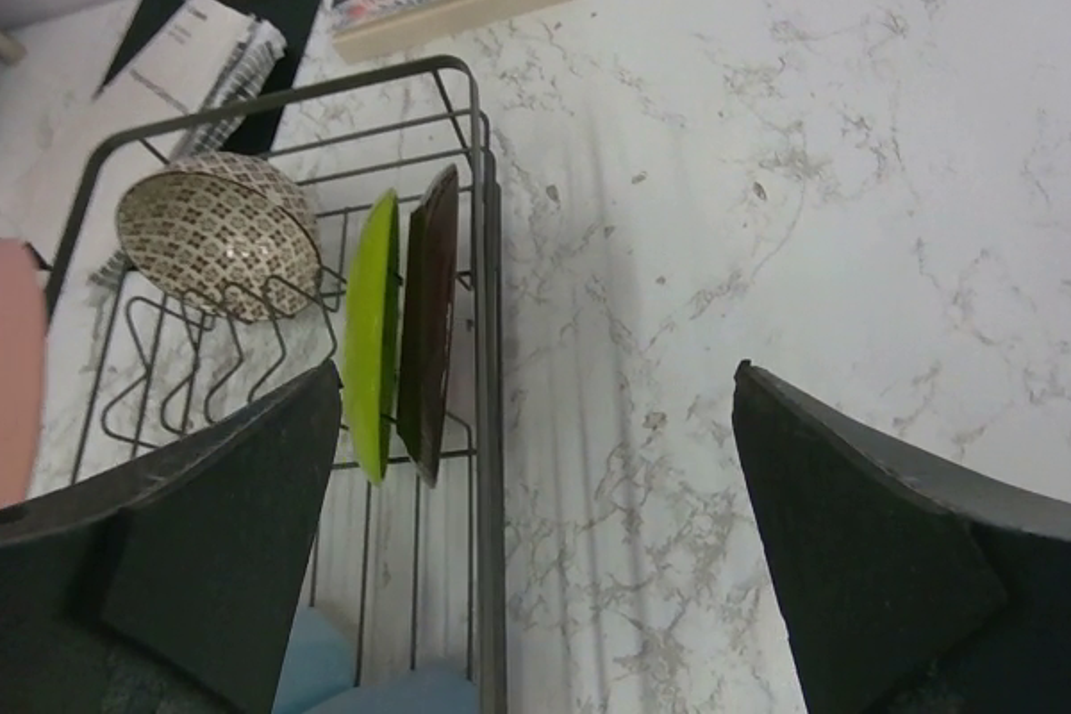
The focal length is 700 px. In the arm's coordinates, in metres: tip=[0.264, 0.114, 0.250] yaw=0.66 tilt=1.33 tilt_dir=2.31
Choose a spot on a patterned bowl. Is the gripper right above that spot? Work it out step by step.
Patterned bowl: pixel (218, 231)
Spot straight below the gripper: (672, 524)
Offset right in the image ≈ -0.268 m
Offset up in the image ≈ 0.184 m
Image right, in the arm's axes = (cos(yaw), sin(yaw)) = (cos(0.66), sin(0.66)) = (0.790, 0.613)
Image up, in the arm's axes = (-sin(yaw), cos(yaw)) = (-0.613, 0.790)
Move = offset right × image right + offset up × image up = -0.268 × (0.790, 0.613) + 0.184 × (-0.613, 0.790) = (-0.325, -0.019) m
Target = tip + move = (0.264, 0.114) + (-0.325, -0.019) = (-0.061, 0.095) m
Distance to move = √((-0.325)² + (-0.019)²) = 0.326 m
Lined up (within 0.02 m)? 0.326 ≥ 0.02, so no
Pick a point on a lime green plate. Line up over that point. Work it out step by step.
Lime green plate: pixel (373, 275)
Spot straight below the gripper: (672, 524)
Offset right in the image ≈ -0.101 m
Offset up in the image ≈ 0.088 m
Image right, in the arm's axes = (cos(yaw), sin(yaw)) = (cos(0.66), sin(0.66)) = (0.790, 0.613)
Image up, in the arm's axes = (-sin(yaw), cos(yaw)) = (-0.613, 0.790)
Move = offset right × image right + offset up × image up = -0.101 × (0.790, 0.613) + 0.088 × (-0.613, 0.790) = (-0.134, 0.008) m
Target = tip + move = (0.264, 0.114) + (-0.134, 0.008) = (0.130, 0.122) m
Distance to move = √((-0.134)² + 0.008²) = 0.134 m
Lined up before moving (within 0.02 m)? 0.134 ≥ 0.02, so no
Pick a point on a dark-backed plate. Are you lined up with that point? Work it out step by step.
Dark-backed plate: pixel (432, 241)
Spot straight below the gripper: (672, 524)
Offset right in the image ≈ -0.077 m
Offset up in the image ≈ 0.103 m
Image right, in the arm's axes = (cos(yaw), sin(yaw)) = (cos(0.66), sin(0.66)) = (0.790, 0.613)
Image up, in the arm's axes = (-sin(yaw), cos(yaw)) = (-0.613, 0.790)
Move = offset right × image right + offset up × image up = -0.077 × (0.790, 0.613) + 0.103 × (-0.613, 0.790) = (-0.124, 0.034) m
Target = tip + move = (0.264, 0.114) + (-0.124, 0.034) = (0.140, 0.148) m
Distance to move = √((-0.124)² + 0.034²) = 0.129 m
Lined up (within 0.02 m)? 0.129 ≥ 0.02, so no
